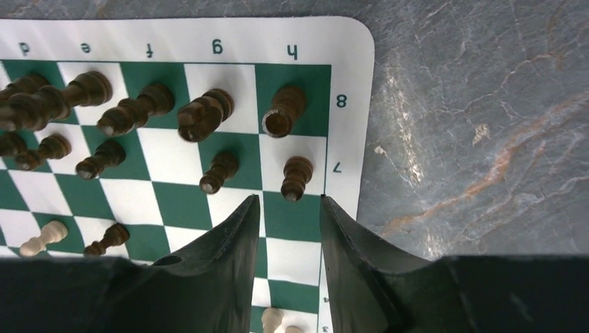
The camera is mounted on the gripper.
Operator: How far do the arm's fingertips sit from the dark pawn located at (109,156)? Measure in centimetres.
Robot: 11.0cm in a straight line.
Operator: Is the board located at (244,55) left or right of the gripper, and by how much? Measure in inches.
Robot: It comes to 0.8in to the left.
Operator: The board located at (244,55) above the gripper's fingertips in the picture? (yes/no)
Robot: Yes.
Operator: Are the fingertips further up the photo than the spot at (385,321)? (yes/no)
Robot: Yes.
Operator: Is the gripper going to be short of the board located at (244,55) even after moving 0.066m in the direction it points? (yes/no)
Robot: No
